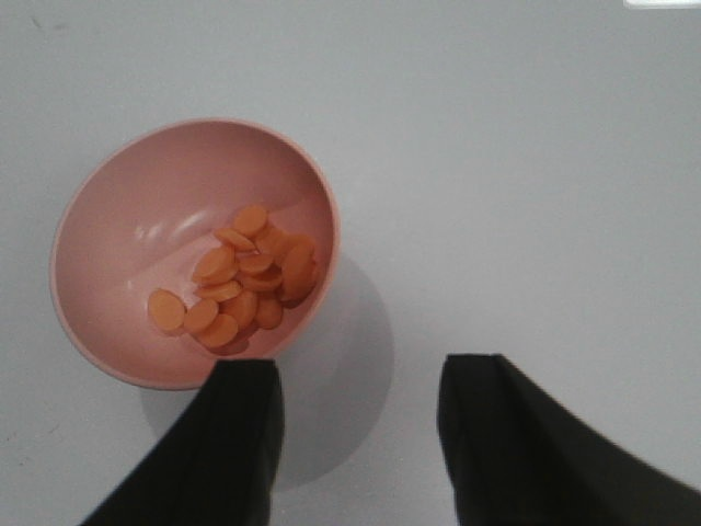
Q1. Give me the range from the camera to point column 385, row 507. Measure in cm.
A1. roughly 25.7 cm

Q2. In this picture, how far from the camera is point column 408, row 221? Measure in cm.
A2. roughly 31.0 cm

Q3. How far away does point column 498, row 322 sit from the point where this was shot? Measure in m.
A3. roughly 0.284 m

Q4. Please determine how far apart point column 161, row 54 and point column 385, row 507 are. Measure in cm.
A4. roughly 31.7 cm

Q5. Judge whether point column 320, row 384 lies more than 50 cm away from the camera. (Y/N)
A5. N

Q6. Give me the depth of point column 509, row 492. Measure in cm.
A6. roughly 7.9 cm

